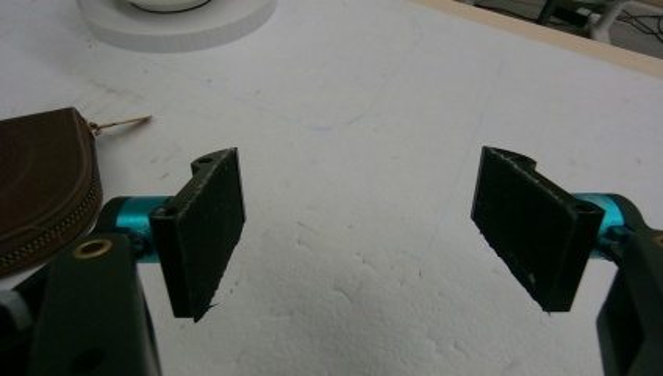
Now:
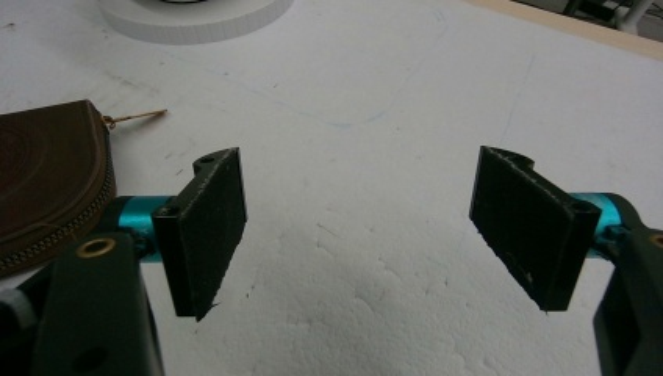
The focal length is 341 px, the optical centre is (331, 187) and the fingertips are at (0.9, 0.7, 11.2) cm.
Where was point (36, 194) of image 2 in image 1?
[23, 198]
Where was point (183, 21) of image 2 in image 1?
[167, 30]
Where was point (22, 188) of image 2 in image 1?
[9, 193]
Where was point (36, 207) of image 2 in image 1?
[24, 211]
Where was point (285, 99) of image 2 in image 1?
[267, 105]
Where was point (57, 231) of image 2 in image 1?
[44, 233]
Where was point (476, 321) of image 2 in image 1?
[447, 309]
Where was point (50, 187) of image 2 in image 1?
[38, 191]
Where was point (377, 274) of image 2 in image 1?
[355, 268]
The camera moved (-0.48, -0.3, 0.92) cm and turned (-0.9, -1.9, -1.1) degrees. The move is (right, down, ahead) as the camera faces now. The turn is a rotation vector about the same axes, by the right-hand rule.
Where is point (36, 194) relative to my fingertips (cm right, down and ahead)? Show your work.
Match in image 1: (23, 198)
Lens distortion: small
With the camera's turn undone = (23, 198) rotated by (0.9, 1.9, 1.1) degrees = (43, 187)
Disparity in x = 43 − 36 = 7 px, too small to triangulate
Depth by eye ≈ 14.5 cm
Right of the camera ≈ -12.7 cm
Down from the camera ≈ 0.3 cm
From the fingertips = (right, down, depth) − fingertips = (-12.7, 0.3, 14.5) − (0.9, 0.7, 11.2) = (-13.6, -0.4, 3.3) cm
Between the fingers? no
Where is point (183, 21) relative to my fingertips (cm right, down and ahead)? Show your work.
Match in image 1: (167, 30)
Lens distortion: small
With the camera's turn undone = (167, 30) rotated by (0.9, 1.9, 1.1) degrees = (183, 23)
Disparity in y = 23 − 21 = 2 px, too small to triangulate
Depth by eye ≈ 25.3 cm
Right of the camera = (x − centre x) × depth ÷ focal length = (183 − 331) × 25.3 ÷ 341 = -11.0 cm
Down from the camera = (y − centre y) × depth ÷ focal length = (21 − 187) × 25.3 ÷ 341 = -12.3 cm
From the fingertips = (right, down, depth) − fingertips = (-11.0, -12.3, 25.3) − (0.9, 0.7, 11.2) = (-11.9, -13.0, 14.1) cm
Between the fingers? no
